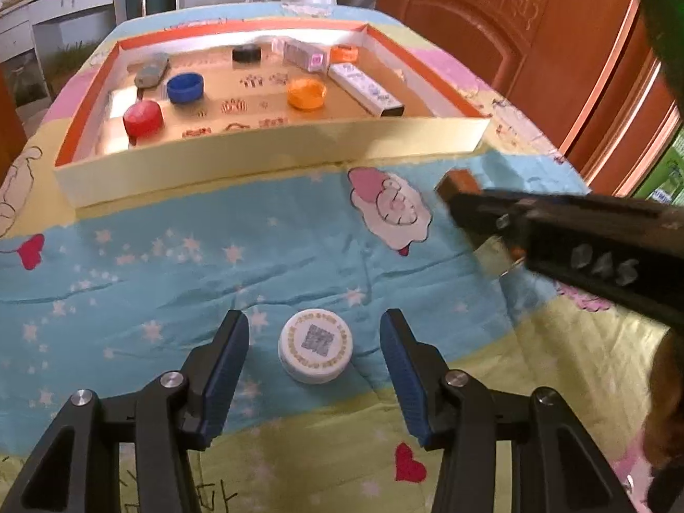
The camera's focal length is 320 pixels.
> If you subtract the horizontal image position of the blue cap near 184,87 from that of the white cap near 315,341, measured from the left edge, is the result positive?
Yes.
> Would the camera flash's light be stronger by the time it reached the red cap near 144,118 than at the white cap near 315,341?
No.
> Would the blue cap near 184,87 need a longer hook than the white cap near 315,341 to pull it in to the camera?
Yes.
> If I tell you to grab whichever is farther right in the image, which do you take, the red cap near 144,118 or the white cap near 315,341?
The white cap.
